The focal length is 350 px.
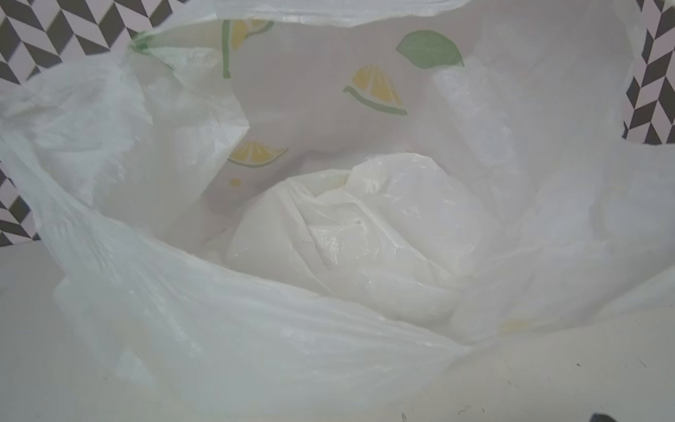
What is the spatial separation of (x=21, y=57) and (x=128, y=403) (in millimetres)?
345

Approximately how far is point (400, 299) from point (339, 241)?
0.242 feet

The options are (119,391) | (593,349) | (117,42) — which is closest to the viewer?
(593,349)

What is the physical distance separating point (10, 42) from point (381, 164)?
1.231ft

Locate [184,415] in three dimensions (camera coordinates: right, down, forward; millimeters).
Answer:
(-94, 121, 224)

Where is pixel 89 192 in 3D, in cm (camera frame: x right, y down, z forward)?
(-9.7, -0.6, 15.4)

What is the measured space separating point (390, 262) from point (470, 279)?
6.7 cm

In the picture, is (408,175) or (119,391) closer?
(119,391)

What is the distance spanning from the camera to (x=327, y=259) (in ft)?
1.011

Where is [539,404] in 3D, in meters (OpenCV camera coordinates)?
(0.117, 0.105, 0.180)

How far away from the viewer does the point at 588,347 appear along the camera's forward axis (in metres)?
0.200

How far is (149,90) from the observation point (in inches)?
7.05

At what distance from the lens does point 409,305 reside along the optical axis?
10.57 inches

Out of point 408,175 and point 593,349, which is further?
point 408,175

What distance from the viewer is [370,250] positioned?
0.984 ft

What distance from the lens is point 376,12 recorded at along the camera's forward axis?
15.1 centimetres

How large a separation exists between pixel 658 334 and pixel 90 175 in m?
0.327

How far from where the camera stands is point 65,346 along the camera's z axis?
0.295 m

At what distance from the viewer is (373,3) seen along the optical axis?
0.152 m

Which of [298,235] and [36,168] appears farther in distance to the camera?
[298,235]

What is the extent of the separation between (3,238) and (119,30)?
0.974 ft

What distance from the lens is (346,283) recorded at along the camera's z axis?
293 mm

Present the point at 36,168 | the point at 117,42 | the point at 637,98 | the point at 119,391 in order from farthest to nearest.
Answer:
the point at 117,42, the point at 637,98, the point at 119,391, the point at 36,168
